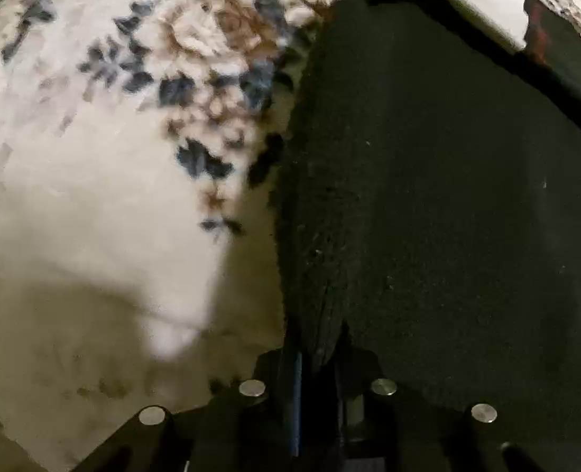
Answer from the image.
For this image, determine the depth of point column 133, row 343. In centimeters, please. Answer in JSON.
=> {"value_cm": 14.9}
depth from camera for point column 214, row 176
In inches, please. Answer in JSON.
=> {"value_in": 6.7}
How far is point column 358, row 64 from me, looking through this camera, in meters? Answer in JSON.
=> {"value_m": 0.144}
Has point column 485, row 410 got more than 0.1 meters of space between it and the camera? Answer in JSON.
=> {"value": false}
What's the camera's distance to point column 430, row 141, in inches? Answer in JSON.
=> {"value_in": 7.0}
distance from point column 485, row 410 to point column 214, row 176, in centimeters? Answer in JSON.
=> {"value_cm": 15.9}
